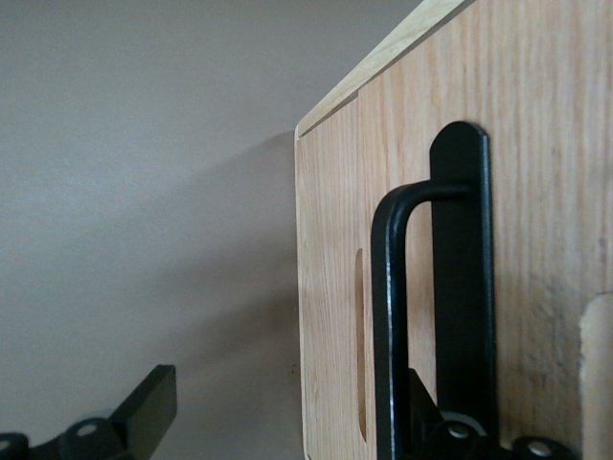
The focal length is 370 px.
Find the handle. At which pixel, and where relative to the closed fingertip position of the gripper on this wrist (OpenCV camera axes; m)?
[393,325], offset (0.038, -0.025, -0.049)

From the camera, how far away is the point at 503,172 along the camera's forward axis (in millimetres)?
115

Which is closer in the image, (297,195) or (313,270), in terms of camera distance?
(313,270)

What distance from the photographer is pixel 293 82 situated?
35.8 cm

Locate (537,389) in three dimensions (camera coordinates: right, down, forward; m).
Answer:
(0.066, 0.045, 0.107)

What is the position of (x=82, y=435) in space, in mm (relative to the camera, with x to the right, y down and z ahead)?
(-61, 54, 100)

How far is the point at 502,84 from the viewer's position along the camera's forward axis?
114 millimetres

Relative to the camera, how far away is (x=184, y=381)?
1.112 ft

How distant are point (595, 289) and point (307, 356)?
0.289 meters

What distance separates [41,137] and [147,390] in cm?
27.0

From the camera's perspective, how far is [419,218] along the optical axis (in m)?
0.156

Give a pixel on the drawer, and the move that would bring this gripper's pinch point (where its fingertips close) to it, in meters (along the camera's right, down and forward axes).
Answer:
[330,316], offset (0.029, 0.010, 0.121)

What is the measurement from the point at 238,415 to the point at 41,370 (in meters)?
0.173

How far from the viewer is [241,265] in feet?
1.152

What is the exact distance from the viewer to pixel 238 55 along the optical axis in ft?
1.120

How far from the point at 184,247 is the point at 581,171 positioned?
30.3 centimetres

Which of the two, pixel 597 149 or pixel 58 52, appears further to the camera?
pixel 58 52

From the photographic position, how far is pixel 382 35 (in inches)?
15.13

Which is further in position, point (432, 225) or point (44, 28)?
point (44, 28)
